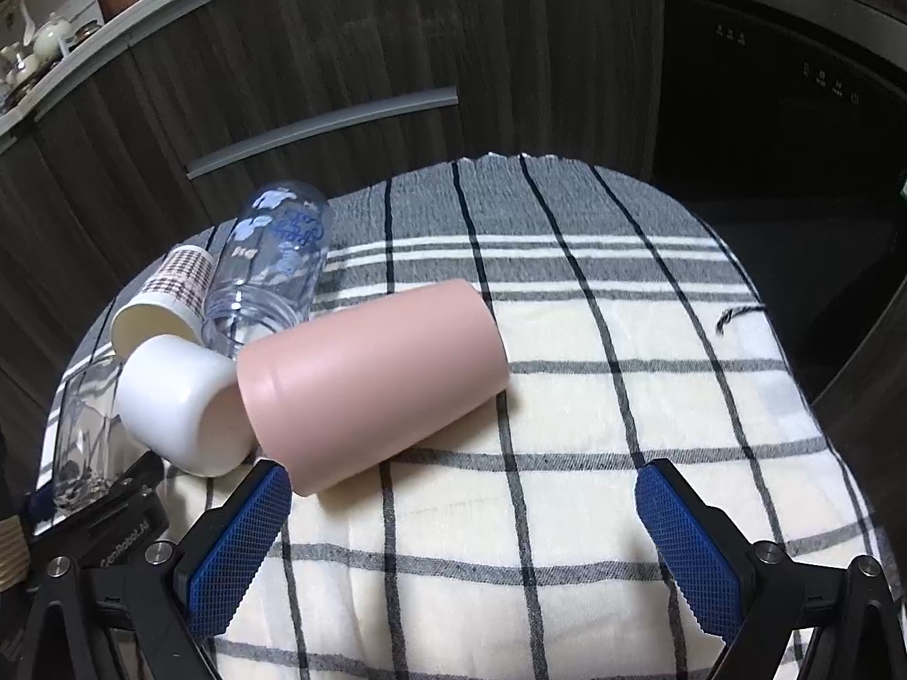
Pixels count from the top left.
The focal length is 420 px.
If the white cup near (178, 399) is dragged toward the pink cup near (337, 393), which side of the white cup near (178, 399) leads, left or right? right
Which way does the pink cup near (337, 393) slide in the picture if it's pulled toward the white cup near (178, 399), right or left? left
